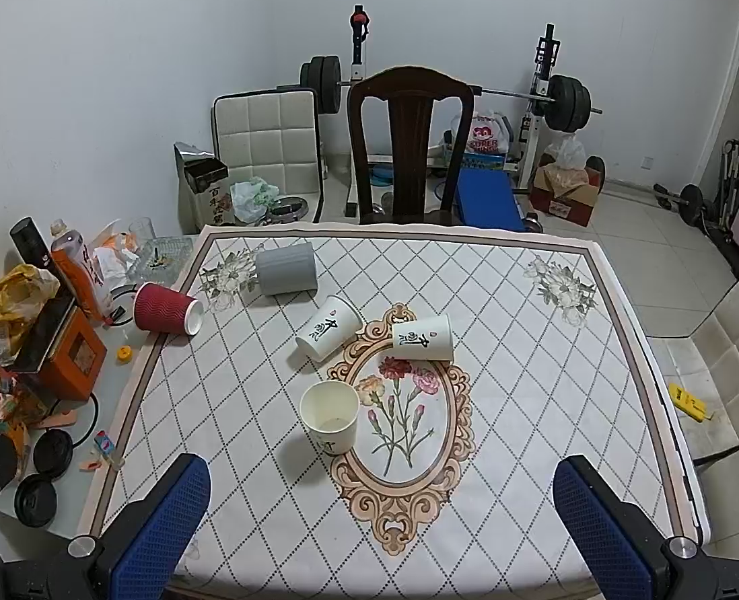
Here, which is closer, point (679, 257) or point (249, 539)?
point (249, 539)

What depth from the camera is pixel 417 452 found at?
53.4 cm

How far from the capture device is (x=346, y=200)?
2387 mm

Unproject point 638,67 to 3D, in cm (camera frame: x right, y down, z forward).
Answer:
(168.0, -154.3, 193.4)

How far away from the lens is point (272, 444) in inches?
21.38

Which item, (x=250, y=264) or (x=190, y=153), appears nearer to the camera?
(x=250, y=264)

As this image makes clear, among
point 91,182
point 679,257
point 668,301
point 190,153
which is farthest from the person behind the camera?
point 679,257

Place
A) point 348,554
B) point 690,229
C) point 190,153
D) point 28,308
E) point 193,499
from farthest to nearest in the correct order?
point 690,229, point 190,153, point 28,308, point 348,554, point 193,499

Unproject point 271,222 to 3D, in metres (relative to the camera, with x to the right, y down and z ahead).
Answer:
(-0.352, -0.281, 1.456)

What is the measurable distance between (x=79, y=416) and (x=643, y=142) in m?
3.261

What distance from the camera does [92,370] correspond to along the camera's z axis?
61.4 centimetres

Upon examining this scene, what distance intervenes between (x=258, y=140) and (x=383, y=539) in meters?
1.460

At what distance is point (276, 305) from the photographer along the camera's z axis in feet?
2.415

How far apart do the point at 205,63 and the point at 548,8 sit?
1.858 m

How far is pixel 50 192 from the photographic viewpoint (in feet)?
2.186

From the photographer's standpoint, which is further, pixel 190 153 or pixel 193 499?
pixel 190 153

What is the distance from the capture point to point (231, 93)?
1.592m

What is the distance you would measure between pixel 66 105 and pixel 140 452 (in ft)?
2.473

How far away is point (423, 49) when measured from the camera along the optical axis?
204.8cm

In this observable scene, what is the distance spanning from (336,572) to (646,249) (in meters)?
2.511

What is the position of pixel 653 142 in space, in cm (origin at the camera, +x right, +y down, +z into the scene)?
(198.4, -117.9, 229.3)

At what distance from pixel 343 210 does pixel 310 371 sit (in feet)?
5.799

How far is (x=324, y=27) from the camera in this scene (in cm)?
196.0
